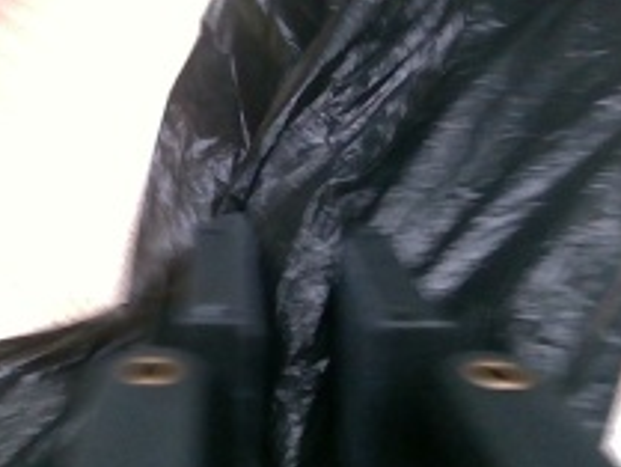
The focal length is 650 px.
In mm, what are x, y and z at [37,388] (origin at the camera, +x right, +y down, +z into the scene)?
(-36, 20, 81)

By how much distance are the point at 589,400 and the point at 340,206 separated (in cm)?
4.3

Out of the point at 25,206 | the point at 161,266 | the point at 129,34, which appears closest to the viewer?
the point at 161,266

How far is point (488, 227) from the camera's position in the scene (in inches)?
4.03

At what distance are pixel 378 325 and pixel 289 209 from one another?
0.101 ft

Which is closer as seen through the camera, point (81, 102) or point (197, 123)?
point (197, 123)

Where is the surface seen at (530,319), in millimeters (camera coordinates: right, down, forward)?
(31, 12, 97)

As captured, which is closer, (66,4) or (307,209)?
(307,209)

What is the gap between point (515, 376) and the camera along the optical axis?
2.67 inches

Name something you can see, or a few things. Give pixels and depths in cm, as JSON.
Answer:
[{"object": "bag", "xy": [485, 132], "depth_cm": 11.5}]

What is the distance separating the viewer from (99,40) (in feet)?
0.48

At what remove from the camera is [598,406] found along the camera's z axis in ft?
0.31

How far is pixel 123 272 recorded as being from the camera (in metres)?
0.10

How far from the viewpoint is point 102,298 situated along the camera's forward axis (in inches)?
3.70

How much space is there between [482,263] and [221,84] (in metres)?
0.05

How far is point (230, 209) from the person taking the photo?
9.8 centimetres

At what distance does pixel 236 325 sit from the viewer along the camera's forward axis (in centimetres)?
7.0

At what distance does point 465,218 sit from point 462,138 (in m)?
0.02
